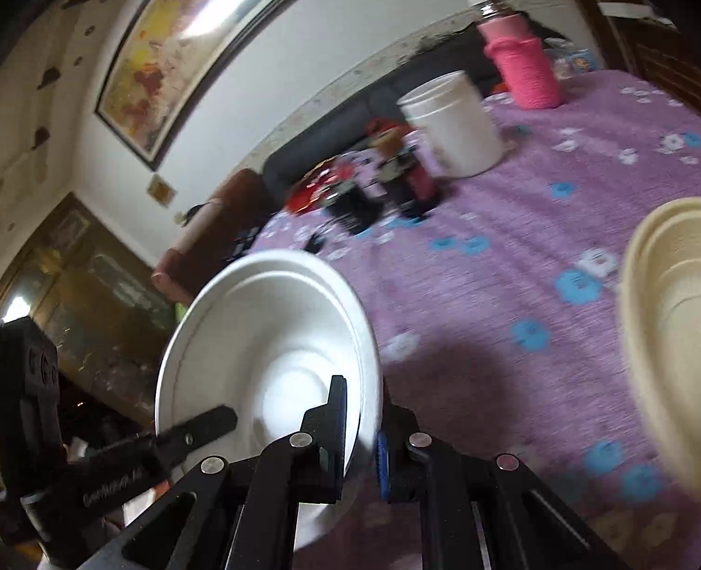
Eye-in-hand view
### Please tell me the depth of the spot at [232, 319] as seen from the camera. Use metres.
about 0.18 m

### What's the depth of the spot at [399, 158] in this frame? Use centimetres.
about 29 cm

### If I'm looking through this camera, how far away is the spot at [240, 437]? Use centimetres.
about 16 cm

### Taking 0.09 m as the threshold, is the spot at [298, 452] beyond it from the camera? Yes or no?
no

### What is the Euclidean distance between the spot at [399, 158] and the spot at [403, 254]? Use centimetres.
about 11 cm

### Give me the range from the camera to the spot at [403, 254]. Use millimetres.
about 267 mm

